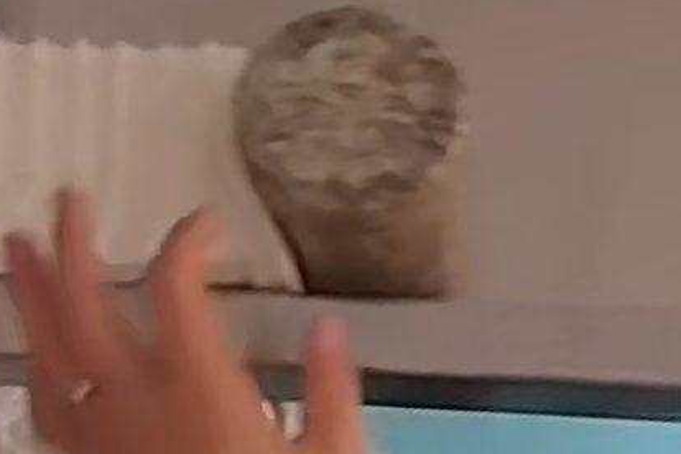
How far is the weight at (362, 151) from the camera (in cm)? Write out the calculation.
Edges: (348, 7), (348, 298)
Physical size ≈ 12.2 cm
Size in the image = 298 − 7 = 291 px
Focal length ≈ 1240 px
Distance = focal length × physical size / size in the image = 1240 × 12.2 / 291 = 52.0 cm
